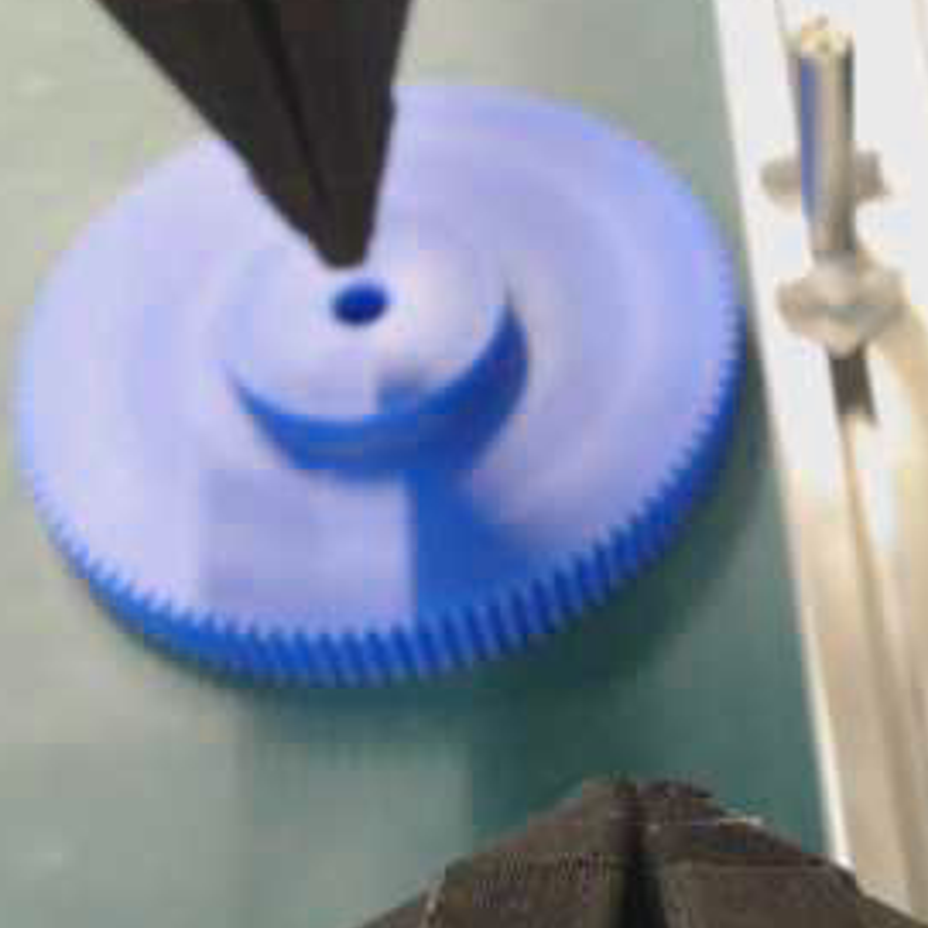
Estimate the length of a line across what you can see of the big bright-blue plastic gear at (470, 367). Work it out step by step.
Physical size ≈ 13.2 cm
Edges: (27, 486), (735, 297)
Size in the image = sqrt((735 - 27)^2 + (486 - 297)^2) = 733 px
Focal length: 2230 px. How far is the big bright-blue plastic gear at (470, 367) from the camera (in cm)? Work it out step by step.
Depth = focal length * physical size / size in the image = 2230 * 13.2 / 733 = 40.2 cm
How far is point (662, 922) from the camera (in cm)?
13.0
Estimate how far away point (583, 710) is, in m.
0.381
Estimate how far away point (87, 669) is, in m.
0.398
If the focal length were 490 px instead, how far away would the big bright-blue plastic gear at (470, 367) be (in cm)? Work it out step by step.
Depth = focal length * physical size / size in the image = 490 * 13.2 / 733 = 8.8 cm
